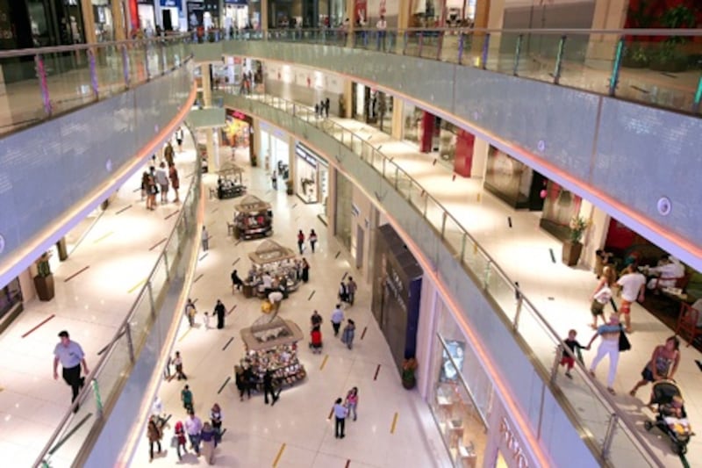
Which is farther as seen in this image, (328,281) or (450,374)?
(328,281)

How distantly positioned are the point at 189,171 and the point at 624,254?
16118 mm

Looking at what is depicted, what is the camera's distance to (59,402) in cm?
845

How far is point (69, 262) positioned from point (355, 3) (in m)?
19.7

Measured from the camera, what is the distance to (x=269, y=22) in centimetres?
3756

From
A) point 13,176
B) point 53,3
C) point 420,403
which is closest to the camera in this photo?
point 13,176

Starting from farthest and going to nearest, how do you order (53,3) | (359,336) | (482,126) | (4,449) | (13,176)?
(359,336) > (53,3) > (482,126) > (4,449) > (13,176)

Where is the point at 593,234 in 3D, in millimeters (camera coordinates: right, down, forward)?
(4951, 0, 11602)

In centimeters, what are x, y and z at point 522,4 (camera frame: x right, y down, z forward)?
(446, -596, 1479)

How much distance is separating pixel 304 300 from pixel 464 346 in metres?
8.51

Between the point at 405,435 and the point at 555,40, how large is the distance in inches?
406

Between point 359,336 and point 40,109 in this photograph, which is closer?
point 40,109

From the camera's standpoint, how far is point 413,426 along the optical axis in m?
15.0

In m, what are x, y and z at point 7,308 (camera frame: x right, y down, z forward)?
(-6.51, 1.41, 10.77)

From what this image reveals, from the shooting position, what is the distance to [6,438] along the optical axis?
300 inches

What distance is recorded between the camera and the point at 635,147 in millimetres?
6266

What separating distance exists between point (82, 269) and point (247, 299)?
30.1 ft

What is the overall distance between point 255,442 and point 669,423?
10.2 metres

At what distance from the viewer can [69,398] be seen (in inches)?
337

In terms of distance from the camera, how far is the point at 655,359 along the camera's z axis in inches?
297

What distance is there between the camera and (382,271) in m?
19.2

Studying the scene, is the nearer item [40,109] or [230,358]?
[40,109]

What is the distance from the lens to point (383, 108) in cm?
2486
